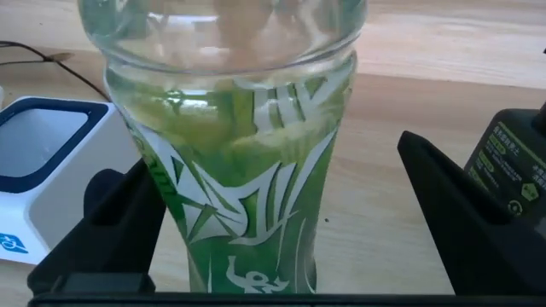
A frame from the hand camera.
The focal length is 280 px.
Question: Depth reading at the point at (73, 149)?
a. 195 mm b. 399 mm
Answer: a.

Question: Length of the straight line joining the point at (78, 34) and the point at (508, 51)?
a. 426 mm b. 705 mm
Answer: b.

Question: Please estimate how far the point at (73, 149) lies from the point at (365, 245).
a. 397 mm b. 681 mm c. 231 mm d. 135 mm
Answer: c.

